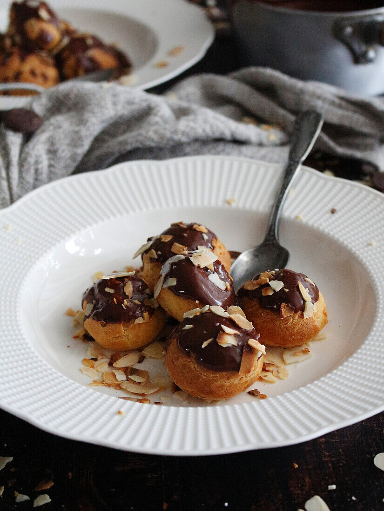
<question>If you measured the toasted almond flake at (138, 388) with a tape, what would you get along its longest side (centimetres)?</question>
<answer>It comes to about 2.0 centimetres.</answer>
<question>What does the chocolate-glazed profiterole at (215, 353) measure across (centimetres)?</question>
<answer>About 4.8 centimetres.</answer>
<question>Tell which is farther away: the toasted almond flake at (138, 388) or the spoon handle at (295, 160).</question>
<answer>The spoon handle is the farther one.</answer>
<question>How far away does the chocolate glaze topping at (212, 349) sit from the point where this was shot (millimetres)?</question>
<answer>Roughly 411 millimetres.</answer>
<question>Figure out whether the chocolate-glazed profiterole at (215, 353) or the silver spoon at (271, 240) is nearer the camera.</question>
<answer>The chocolate-glazed profiterole, it seems.</answer>
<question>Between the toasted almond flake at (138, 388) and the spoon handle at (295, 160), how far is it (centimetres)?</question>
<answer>Roughly 22.4 centimetres in a straight line.</answer>
